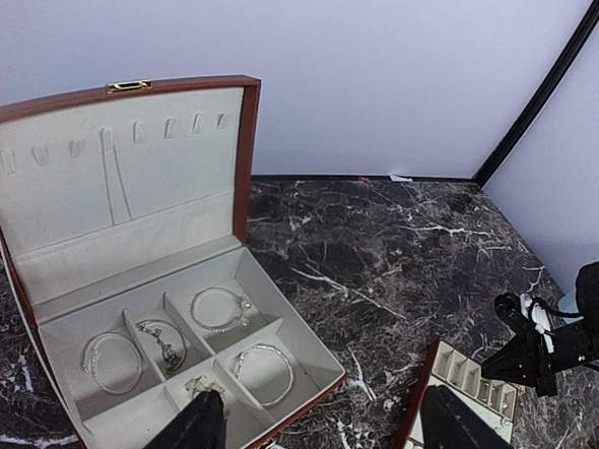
### In the picture, does the jewelry at (245, 305) sit to the left or to the right of the jaws of the gripper?
Left

### Can you tell me which way the gripper should slide sideways to line up with the box at (125, 188)?
Left

### Seen from the camera, does the jewelry at (245, 305) appear closer or farther than the box at (125, 188)?
Farther

